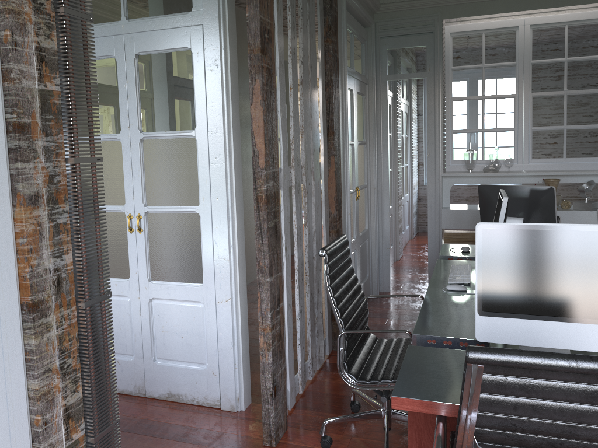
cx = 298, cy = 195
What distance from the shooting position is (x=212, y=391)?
3013 mm

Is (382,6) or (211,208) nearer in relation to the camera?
(211,208)

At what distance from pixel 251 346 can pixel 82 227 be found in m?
2.75

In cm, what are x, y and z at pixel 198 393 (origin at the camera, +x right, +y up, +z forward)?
(-59, -117, 305)

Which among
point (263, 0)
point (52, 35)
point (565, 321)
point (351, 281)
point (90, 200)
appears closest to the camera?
point (52, 35)

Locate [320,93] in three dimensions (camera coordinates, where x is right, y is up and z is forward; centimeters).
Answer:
(15, 69, 353)

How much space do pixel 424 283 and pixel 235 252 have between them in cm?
324

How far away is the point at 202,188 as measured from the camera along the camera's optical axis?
2901 mm

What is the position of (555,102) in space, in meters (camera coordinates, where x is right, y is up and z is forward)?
(2.45, 0.88, 4.94)

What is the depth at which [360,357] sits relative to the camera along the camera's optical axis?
2.57 m

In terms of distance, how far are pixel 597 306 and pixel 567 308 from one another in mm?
90

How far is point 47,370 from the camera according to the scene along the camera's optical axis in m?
1.34

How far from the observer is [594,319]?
1698 millimetres

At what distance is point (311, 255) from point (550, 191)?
1.51m

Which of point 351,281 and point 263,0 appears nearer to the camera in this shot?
point 263,0

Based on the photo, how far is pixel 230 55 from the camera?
2.81m

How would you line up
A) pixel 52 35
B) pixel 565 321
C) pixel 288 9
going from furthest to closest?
1. pixel 288 9
2. pixel 565 321
3. pixel 52 35

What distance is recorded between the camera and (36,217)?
4.27 feet

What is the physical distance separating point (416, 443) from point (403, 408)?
505mm

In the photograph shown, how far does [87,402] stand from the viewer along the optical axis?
1.46m

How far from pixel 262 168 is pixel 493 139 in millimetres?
3440

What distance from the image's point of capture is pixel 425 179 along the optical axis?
888 centimetres

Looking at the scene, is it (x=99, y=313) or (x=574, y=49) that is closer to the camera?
(x=99, y=313)
